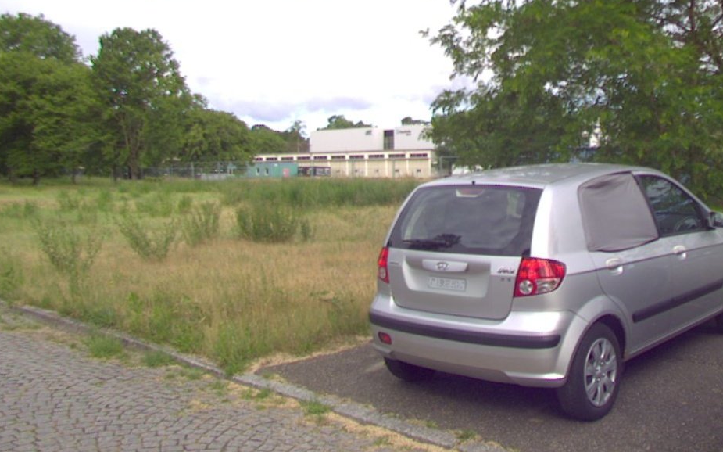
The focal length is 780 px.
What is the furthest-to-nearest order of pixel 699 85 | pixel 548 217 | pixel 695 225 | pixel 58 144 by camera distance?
pixel 58 144, pixel 699 85, pixel 695 225, pixel 548 217

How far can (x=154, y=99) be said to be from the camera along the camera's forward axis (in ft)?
181

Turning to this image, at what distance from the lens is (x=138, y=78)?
58027 millimetres

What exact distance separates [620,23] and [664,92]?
1303 millimetres

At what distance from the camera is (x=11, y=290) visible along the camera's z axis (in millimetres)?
9950

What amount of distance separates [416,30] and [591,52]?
199 inches

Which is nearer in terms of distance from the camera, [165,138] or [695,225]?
[695,225]

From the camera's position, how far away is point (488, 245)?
451 centimetres

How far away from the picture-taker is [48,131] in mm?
63613

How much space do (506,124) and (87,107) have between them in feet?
168

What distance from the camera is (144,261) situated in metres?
13.3

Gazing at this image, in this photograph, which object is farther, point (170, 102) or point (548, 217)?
point (170, 102)

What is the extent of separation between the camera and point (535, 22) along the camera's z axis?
26.3 feet

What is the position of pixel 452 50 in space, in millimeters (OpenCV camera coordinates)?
(1422, -2628, 11799)

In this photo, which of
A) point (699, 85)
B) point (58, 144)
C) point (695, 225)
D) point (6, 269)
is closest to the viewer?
point (695, 225)

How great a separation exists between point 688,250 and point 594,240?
48.2 inches

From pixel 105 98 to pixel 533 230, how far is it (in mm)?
58467

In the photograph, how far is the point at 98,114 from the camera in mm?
59273

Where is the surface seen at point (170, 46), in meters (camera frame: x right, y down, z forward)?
(-13.92, -12.99, 59.06)

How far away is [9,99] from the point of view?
218ft

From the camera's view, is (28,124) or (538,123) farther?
(28,124)

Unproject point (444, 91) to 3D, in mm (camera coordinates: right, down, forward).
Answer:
(1209, -1884, 11118)

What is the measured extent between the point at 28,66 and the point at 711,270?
233ft
